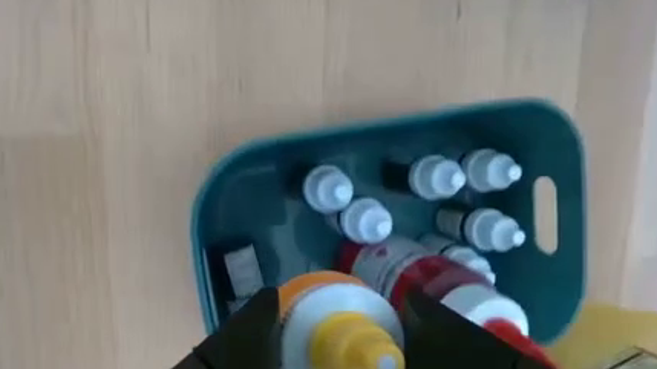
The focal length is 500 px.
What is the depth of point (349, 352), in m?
0.093
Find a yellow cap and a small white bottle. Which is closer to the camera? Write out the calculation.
Yellow cap: pixel (356, 354), depth: about 9.3 cm
Small white bottle: pixel (492, 170), depth: about 20.4 cm
Depths: 9.3 < 20.4
Answer: yellow cap
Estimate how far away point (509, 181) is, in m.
0.201
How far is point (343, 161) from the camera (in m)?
0.228
